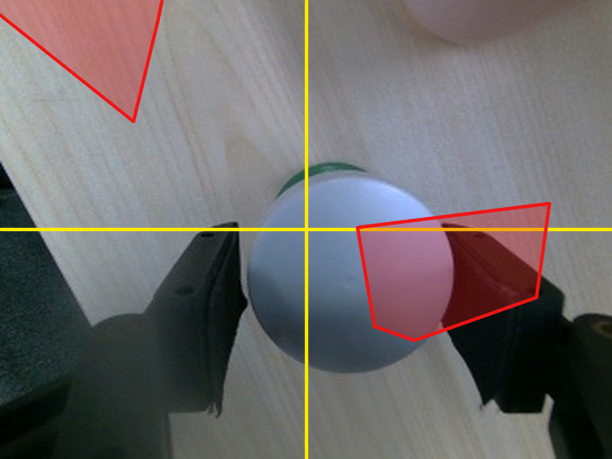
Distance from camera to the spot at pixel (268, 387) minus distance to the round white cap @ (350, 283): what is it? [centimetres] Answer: 7.4 cm.
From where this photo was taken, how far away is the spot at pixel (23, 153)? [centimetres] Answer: 13.0 cm.
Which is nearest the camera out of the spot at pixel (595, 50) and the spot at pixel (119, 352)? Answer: The spot at pixel (119, 352).
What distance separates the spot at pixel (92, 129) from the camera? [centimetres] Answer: 12.9 cm.
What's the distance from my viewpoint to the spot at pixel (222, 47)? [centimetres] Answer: 12.3 cm.
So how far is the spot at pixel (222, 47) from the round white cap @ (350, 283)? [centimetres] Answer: 8.7 cm.
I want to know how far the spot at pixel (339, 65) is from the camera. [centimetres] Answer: 12.4 cm.
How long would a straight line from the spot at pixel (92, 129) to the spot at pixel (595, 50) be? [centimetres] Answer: 15.4 cm.
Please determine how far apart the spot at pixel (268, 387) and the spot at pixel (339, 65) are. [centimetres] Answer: 11.2 cm.
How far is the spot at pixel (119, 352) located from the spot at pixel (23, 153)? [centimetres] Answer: 10.0 cm.
